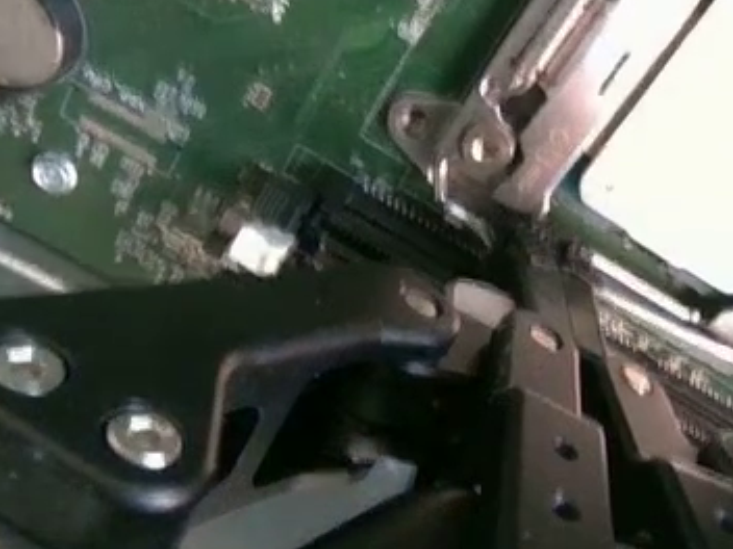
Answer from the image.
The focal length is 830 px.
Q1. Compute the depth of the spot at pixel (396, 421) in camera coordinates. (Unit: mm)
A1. Depth: 110 millimetres.

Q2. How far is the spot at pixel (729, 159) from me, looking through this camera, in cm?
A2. That's 13 centimetres.

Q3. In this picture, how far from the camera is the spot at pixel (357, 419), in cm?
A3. 11 centimetres, roughly.

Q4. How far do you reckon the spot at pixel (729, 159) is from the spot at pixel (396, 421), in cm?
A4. About 7 centimetres.

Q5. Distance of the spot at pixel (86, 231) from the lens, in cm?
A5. It's roughly 17 centimetres from the lens.

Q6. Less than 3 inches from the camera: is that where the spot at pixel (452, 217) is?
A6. No

